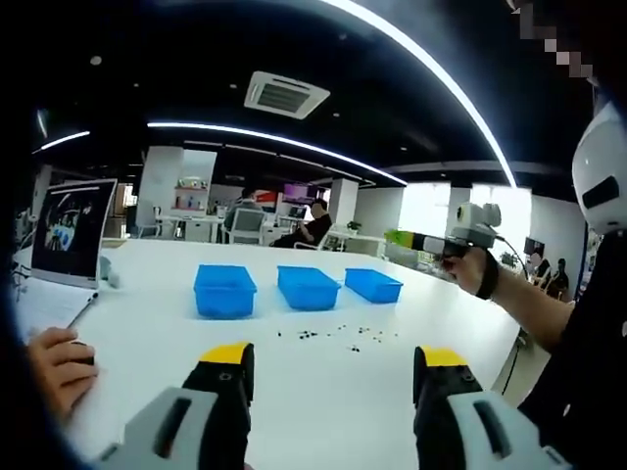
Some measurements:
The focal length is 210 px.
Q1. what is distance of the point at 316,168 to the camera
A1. 484.7 centimetres

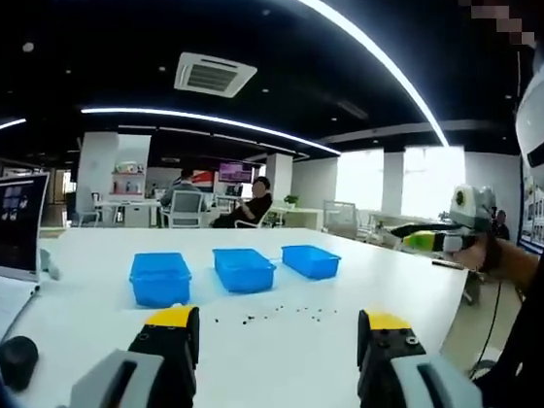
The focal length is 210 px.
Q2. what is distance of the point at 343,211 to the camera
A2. 246.0 centimetres

